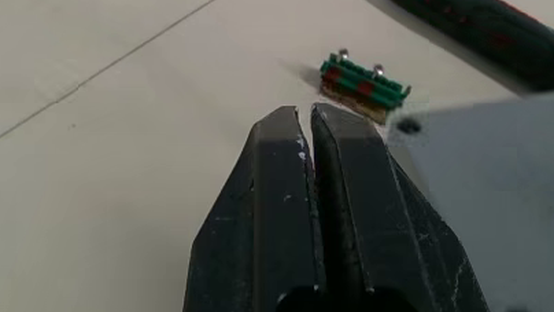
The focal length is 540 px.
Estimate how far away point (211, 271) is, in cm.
6.1
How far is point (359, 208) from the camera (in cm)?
6.4
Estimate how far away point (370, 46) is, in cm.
33.8
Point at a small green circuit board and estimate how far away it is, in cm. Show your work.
Location: (355, 87)
Endpoints: (323, 64), (398, 106)
Size in the image = √((398 - 323)² + (106 - 64)²) = 86 px
Actual size ≈ 4.7 cm
Depth = focal length × actual size / size in the image = 540 × 4.7 / 86 = 29.5 cm
